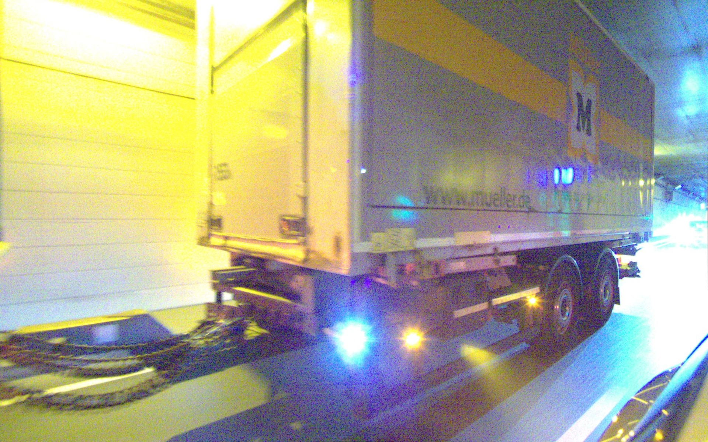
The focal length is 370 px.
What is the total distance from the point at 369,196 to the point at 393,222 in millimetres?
320

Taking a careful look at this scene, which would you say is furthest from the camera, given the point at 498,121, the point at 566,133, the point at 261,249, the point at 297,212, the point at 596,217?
the point at 596,217

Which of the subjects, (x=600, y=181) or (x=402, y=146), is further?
(x=600, y=181)

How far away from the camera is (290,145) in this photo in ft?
7.86

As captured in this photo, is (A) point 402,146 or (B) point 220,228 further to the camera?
(B) point 220,228

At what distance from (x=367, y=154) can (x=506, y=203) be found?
151cm

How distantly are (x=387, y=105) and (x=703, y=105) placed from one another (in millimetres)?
13742

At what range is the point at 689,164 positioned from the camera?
2284cm

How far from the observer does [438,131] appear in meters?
2.50

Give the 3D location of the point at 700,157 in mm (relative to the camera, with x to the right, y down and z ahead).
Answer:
(19302, -3129, 20129)

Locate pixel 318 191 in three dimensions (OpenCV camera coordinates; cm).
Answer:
(-18, -15, 216)

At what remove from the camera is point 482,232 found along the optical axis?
2.87 m

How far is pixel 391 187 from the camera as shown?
6.79ft

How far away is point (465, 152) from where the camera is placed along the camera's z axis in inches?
106

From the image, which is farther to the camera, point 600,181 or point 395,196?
point 600,181

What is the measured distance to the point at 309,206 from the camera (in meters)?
2.24

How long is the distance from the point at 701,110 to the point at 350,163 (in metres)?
14.6

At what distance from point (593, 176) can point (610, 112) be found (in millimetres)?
1126

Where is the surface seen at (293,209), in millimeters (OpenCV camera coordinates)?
(-362, -48, 2376)

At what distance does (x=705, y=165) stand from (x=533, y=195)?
29.1 metres

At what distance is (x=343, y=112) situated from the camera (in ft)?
6.51

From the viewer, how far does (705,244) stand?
20.3m

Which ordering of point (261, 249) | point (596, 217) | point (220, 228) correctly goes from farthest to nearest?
point (596, 217) → point (220, 228) → point (261, 249)
